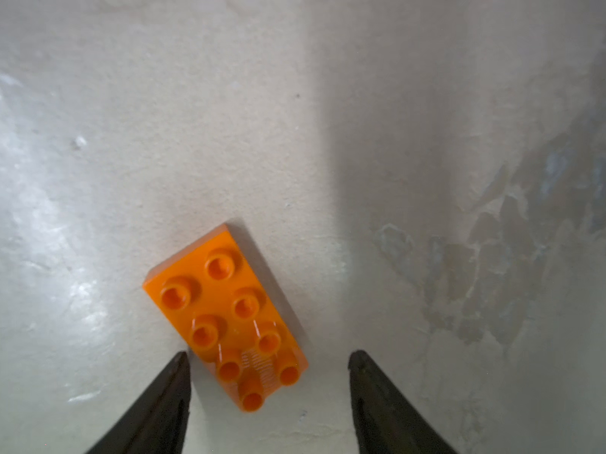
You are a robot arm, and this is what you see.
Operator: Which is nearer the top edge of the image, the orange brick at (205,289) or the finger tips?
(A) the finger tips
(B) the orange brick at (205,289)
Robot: B
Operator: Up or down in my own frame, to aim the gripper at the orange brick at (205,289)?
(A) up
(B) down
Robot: A
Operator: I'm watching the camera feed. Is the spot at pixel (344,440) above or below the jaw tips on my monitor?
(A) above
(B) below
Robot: B
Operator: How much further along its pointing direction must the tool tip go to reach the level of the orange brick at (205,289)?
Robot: 0.5 centimetres
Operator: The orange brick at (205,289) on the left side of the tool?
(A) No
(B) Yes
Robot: B
